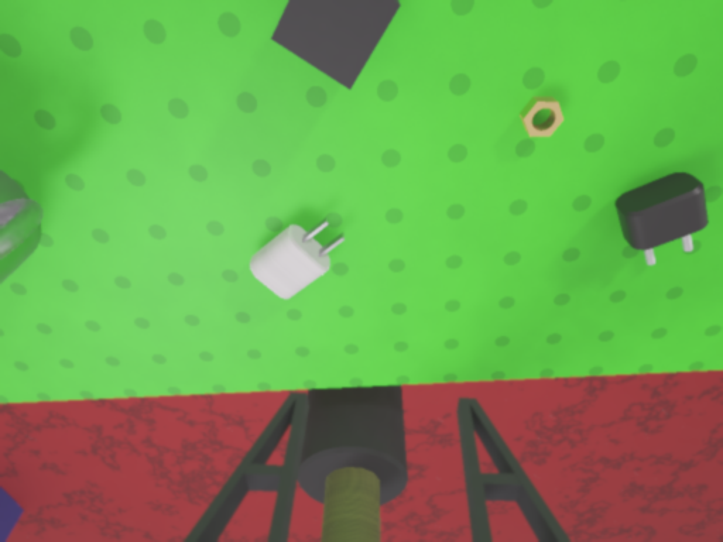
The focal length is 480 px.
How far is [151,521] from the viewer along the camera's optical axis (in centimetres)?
183.2

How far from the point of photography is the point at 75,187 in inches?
10.08

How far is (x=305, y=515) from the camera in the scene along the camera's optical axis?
1790mm

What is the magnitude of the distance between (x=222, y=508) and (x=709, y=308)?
0.322m

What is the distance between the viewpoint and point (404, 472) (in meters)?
0.378

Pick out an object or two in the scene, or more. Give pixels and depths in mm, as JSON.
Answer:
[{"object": "nut", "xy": [547, 124], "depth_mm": 228}, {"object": "plug", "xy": [293, 260], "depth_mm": 258}, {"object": "block", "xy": [335, 34], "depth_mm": 178}]

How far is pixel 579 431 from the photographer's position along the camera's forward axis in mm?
1465

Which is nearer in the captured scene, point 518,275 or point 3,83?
point 3,83

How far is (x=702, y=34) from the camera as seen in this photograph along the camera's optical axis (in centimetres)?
20.8

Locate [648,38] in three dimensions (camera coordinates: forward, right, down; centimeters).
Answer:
(21.0, 12.6, -10.2)

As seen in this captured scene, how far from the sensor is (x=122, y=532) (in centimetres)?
188.8

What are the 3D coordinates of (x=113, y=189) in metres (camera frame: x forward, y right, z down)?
(0.257, -0.133, -0.043)

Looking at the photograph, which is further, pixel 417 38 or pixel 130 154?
pixel 130 154

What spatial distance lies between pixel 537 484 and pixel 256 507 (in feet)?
3.298

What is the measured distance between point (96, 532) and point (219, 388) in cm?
203.9

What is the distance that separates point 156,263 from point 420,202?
0.159 m

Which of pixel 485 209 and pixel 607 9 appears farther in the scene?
pixel 485 209

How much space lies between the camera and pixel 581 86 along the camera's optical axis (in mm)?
222
